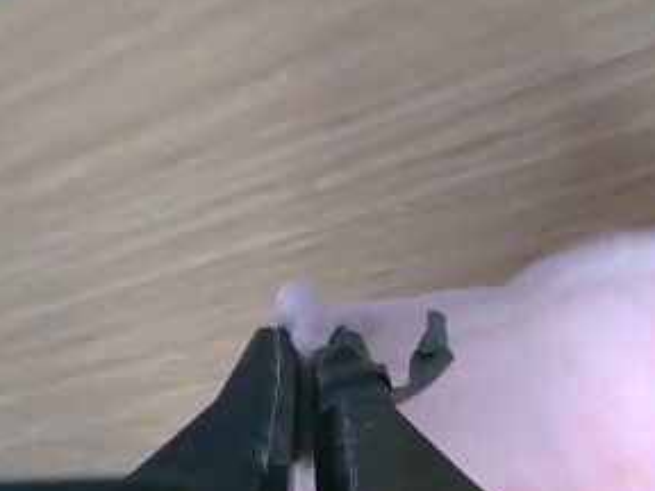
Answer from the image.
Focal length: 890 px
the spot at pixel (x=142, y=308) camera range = 0.452 m.
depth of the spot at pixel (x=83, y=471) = 0.493 m.
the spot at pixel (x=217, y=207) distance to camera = 0.421 m.
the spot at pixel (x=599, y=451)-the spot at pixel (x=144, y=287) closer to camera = The spot at pixel (x=599, y=451).
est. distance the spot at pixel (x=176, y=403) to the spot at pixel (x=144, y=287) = 0.061 m.
